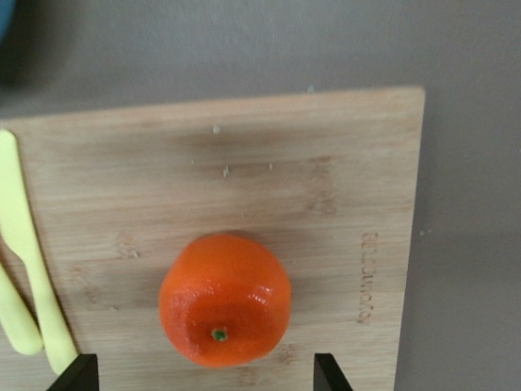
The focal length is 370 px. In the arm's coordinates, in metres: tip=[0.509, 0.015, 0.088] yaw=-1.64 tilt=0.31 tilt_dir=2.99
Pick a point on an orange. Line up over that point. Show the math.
Orange: pixel (225, 289)
Where the gripper would land: (210, 330)
Gap right in the picture ≈ 0.008 m
Gap up in the picture ≈ 0.021 m
Picture right, in the arm's axes = (cos(yaw), sin(yaw)) = (cos(-1.64), sin(-1.64)) = (-0.069, -0.998)
Picture up, in the arm's axes = (-sin(yaw), cos(yaw)) = (0.998, -0.069)
Move = gap right × picture right + gap up × picture up = 0.008 × (-0.069, -0.998) + 0.021 × (0.998, -0.069) = (0.020, -0.009) m
Goal = tip + move = (0.509, 0.015) + (0.020, -0.009) = (0.529, 0.006) m
Length of the move = √(0.020² + (-0.009)²) = 0.022 m
Lined up to begin with (within 0.02 m)? 0.022 ≥ 0.02, so no
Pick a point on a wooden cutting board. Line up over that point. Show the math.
Wooden cutting board: pixel (309, 172)
Where the gripper would land: (210, 330)
Gap right in the picture ≈ 0.056 m
Gap up in the picture ≈ 0.065 m
Picture right, in the arm's axes = (cos(yaw), sin(yaw)) = (cos(-1.64), sin(-1.64)) = (-0.069, -0.998)
Picture up, in the arm's axes = (-sin(yaw), cos(yaw)) = (0.998, -0.069)
Move = gap right × picture right + gap up × picture up = 0.056 × (-0.069, -0.998) + 0.065 × (0.998, -0.069) = (0.061, -0.060) m
Goal = tip + move = (0.509, 0.015) + (0.061, -0.060) = (0.570, -0.045) m
Length of the move = √(0.061² + (-0.060)²) = 0.086 m
Lined up to begin with (within 0.02 m)? 0.086 ≥ 0.02, so no
